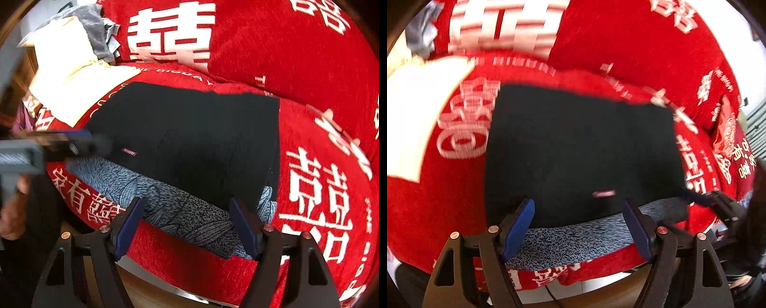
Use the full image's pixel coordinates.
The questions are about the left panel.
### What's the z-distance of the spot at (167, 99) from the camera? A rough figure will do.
Around 20cm.

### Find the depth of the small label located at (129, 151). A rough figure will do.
Around 16cm.

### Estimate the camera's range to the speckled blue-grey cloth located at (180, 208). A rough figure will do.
Around 12cm.

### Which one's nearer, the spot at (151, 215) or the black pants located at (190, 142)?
The spot at (151, 215).

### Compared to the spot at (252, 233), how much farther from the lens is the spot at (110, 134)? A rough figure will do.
Around 11cm.

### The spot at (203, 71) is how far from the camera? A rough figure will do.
Around 43cm.

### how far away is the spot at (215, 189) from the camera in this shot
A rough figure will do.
Around 13cm.

